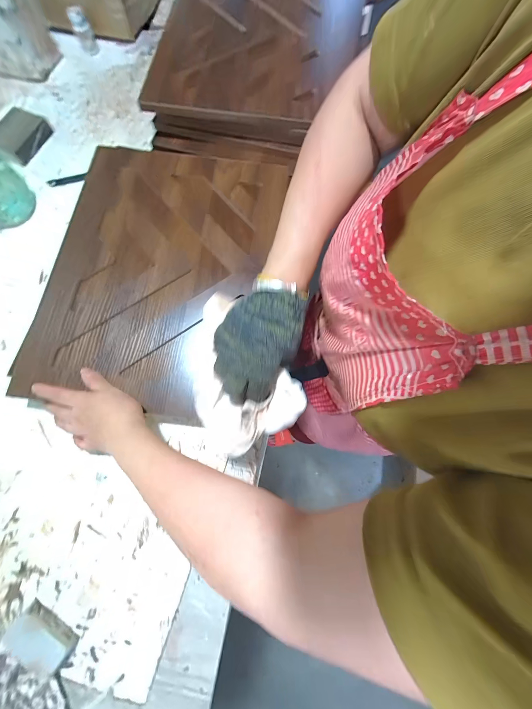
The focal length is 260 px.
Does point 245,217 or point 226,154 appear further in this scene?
point 226,154

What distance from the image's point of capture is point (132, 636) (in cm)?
31.3

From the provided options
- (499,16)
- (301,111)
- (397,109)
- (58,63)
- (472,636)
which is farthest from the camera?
(58,63)

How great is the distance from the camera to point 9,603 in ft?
1.026

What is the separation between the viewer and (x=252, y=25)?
47.8cm

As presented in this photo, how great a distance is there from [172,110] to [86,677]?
0.788 meters

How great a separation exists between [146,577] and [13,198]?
23.93 inches

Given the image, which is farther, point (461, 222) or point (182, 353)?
point (182, 353)

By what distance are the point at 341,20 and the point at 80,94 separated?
0.583 metres

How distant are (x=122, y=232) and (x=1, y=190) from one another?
215mm

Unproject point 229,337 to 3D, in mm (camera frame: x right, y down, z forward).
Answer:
(-39, -19, 273)

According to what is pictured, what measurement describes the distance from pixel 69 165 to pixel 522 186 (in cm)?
70.0

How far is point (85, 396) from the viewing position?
12.55 inches

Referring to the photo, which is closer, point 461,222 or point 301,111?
point 461,222

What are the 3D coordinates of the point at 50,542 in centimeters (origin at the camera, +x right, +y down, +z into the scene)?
(-27.3, 23.7, 33.2)

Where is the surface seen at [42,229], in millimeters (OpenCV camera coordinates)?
(-394, -221, 452)

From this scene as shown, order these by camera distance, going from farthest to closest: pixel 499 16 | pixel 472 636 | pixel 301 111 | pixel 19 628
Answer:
1. pixel 301 111
2. pixel 19 628
3. pixel 499 16
4. pixel 472 636

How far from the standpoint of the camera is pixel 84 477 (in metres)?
0.352

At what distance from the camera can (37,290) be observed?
1.382 feet

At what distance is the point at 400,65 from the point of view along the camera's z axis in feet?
0.645

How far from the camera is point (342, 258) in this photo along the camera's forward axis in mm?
204

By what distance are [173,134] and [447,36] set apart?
472 millimetres

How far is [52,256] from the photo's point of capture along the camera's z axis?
0.436 m
